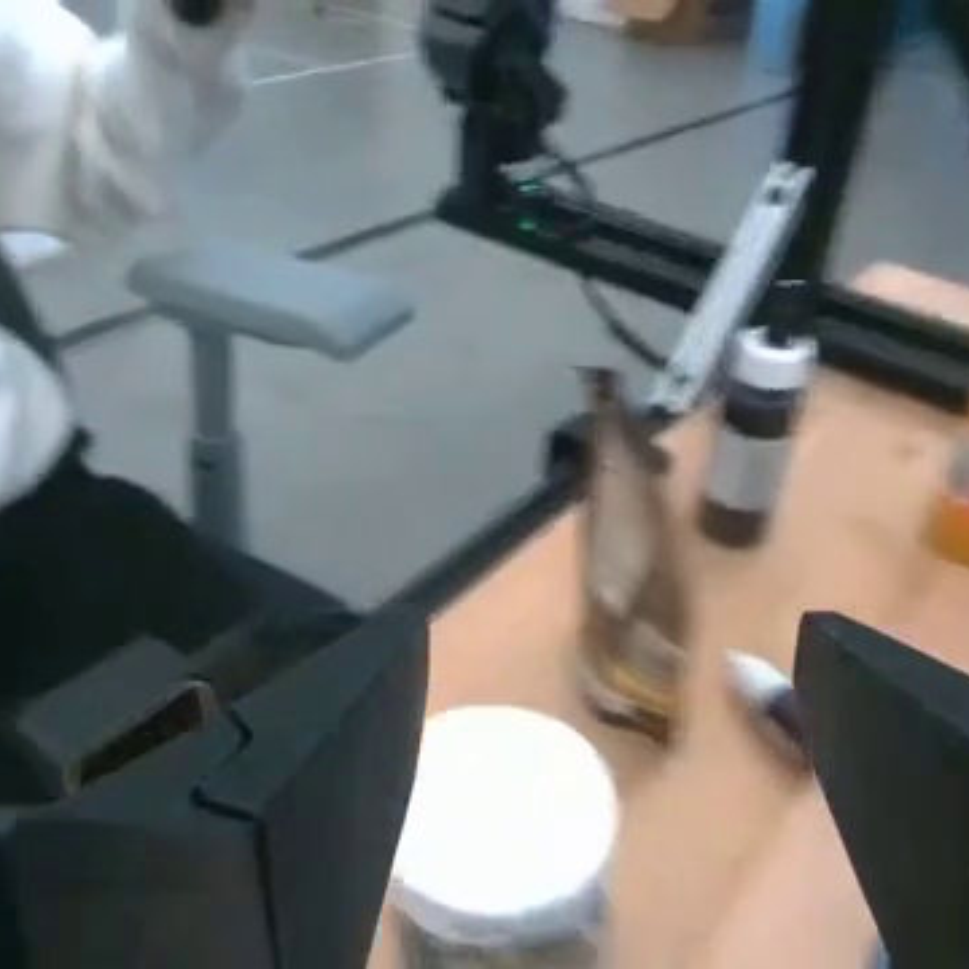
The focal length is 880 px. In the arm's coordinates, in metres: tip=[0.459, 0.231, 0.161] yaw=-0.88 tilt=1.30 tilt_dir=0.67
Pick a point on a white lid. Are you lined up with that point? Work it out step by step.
White lid: at (773, 367)
Where the gripper would land if lowered vertically: (581, 932)
Gap right in the image ≈ 0.083 m
Gap up in the image ≈ 0.226 m
Image right, in the arm's axes = (cos(yaw), sin(yaw)) = (cos(-0.88), sin(-0.88)) = (0.637, -0.771)
Image up, in the arm's axes = (-sin(yaw), cos(yaw)) = (0.771, 0.637)
Move = gap right · image right + gap up · image up = 0.083 · (0.637, -0.771) + 0.226 · (0.771, 0.637) = (0.227, 0.080) m
New position = tip + move = (0.459, 0.231) + (0.227, 0.080) = (0.686, 0.311) m
Distance to move = √(0.227² + 0.080²) = 0.241 m
Lined up (within 0.02 m)? 0.241 ≥ 0.02, so no
